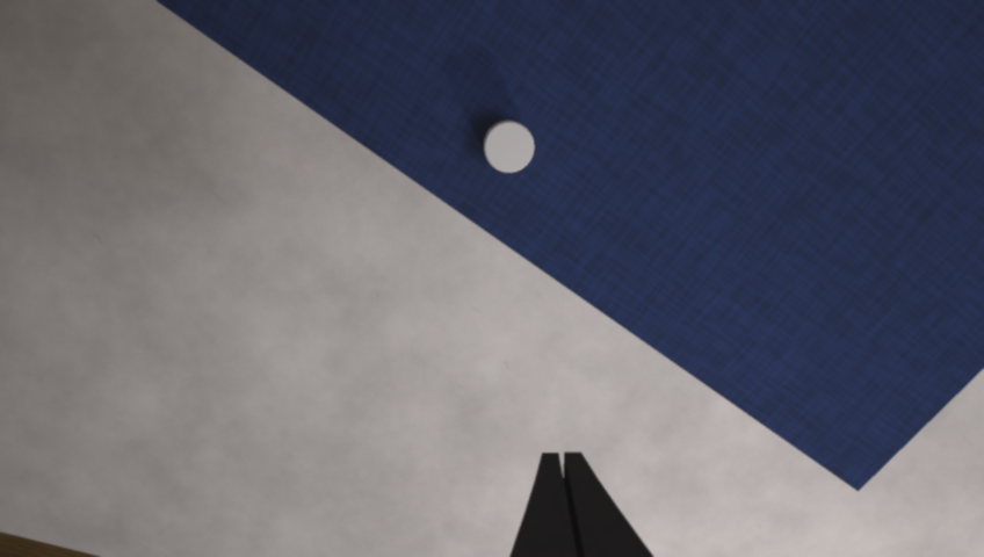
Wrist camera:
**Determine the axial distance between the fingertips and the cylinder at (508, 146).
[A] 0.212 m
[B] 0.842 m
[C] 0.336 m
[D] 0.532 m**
[A]

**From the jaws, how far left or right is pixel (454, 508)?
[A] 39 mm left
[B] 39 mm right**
[A]

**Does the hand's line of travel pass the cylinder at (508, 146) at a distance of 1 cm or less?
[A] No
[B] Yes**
[A]

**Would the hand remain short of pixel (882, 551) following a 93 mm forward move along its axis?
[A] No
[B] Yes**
[B]

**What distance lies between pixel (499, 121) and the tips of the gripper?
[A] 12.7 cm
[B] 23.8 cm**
[B]

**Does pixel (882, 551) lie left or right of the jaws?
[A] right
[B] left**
[A]

